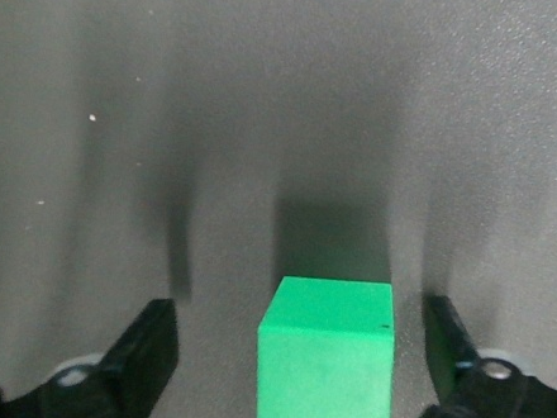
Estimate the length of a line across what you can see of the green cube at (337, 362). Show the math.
Physical size ≈ 3.3 cm
Endpoints: (257, 361), (392, 363)
Size in pixels = √((392 - 257)² + (363 - 361)²) = 135 px
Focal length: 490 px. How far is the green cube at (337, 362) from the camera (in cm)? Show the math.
Depth = focal length · physical size / size in pixels = 490 · 3.3 / 135 = 12.0 cm
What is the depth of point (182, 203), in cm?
15.8
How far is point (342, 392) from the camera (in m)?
0.12
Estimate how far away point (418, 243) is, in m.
0.15
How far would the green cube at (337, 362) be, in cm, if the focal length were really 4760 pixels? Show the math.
Depth = focal length · physical size / size in pixels = 4760 · 3.3 / 135 = 116.4 cm
